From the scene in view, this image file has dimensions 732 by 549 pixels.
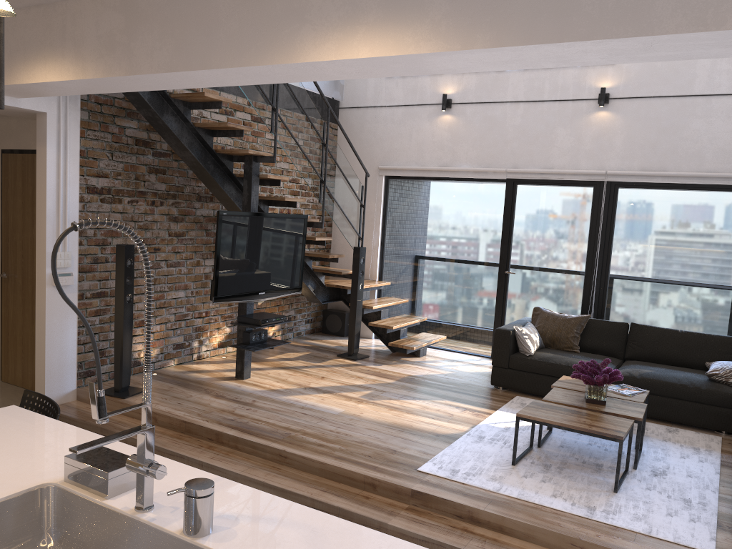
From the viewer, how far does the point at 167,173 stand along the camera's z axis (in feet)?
18.8

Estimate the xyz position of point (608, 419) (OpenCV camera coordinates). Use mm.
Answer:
(1552, 868, 4053)

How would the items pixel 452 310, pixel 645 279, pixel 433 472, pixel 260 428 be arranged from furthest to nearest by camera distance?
pixel 452 310 → pixel 645 279 → pixel 260 428 → pixel 433 472

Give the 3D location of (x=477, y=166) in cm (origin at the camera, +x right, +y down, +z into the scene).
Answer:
(126, -133, 716)

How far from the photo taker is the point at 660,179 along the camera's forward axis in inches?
245

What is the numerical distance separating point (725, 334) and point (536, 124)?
2.82 meters

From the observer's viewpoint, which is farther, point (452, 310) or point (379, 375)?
point (452, 310)

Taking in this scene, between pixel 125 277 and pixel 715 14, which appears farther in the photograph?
pixel 125 277

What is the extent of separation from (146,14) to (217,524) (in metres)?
2.70

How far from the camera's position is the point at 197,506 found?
164cm

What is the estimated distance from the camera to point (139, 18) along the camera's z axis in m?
3.33

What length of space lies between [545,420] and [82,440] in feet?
9.06

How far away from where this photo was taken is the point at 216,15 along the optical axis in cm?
307

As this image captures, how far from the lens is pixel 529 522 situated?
132 inches

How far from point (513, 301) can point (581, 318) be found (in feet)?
3.56

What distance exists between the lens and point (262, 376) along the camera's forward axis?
5.90m

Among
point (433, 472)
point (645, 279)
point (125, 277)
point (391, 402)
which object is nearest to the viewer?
point (433, 472)

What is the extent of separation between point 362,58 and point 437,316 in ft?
17.0

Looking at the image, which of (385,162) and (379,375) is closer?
(379,375)

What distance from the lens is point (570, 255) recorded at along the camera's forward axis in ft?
22.3

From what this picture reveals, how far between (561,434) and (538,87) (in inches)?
150

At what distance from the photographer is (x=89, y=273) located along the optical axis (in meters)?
5.16

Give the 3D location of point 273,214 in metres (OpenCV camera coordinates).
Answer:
(-0.82, -0.62, 5.58)
